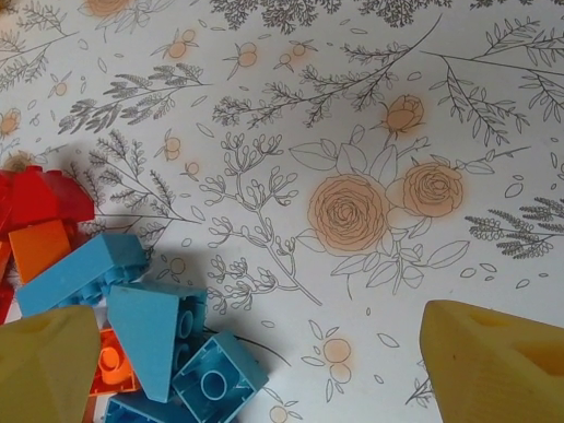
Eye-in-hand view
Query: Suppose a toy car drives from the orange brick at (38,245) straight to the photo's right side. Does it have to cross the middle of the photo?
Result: Yes.
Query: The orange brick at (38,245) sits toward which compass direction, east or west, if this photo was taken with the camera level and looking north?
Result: West.
